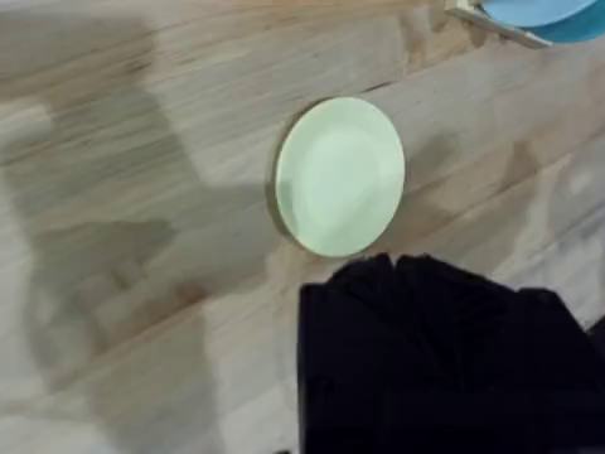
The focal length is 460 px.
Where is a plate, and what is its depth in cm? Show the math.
Position in the image: (339, 177)
Edges: (322, 256), (354, 97)
Size in pixels = sqrt((354 - 322)^2 + (256 - 97)^2) = 162 px
Physical size ≈ 11.8 cm
Distance = focal length * physical size / size in pixels = 460 * 11.8 / 162 = 33.5 cm
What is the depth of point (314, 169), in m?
0.328
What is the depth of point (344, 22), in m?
0.321
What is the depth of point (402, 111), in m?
0.362
